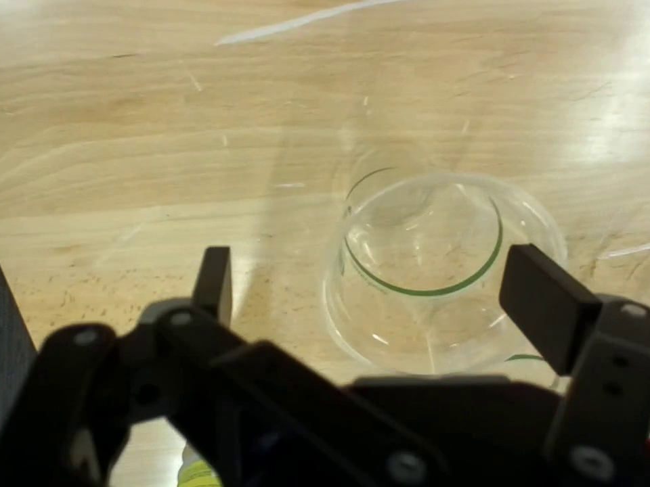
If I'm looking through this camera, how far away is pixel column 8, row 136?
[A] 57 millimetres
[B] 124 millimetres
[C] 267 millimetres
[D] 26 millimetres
[C] 267 millimetres
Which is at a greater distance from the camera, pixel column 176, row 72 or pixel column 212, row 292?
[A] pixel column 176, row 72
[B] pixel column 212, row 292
[A] pixel column 176, row 72
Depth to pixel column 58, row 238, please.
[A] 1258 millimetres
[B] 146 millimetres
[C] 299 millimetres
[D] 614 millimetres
[C] 299 millimetres
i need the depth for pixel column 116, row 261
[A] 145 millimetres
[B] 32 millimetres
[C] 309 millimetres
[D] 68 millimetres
[C] 309 millimetres
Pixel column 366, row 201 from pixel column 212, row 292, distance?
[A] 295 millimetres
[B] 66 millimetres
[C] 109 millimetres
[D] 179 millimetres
[D] 179 millimetres
